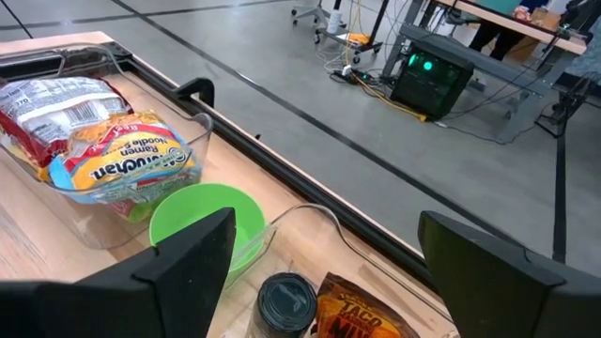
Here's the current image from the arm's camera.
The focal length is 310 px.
To line the gripper up with the taco packet at pixel column 362, row 317, it should move 0.040 m to the right and 0.149 m down.
The arm brings its fingertips to the dark lid at pixel column 285, row 300 by translating the gripper 0.021 m to the left, 0.110 m down and 0.077 m forward.
The fingertips would draw level with the taco packet at pixel column 362, row 317 after a forward move of 0.098 m.
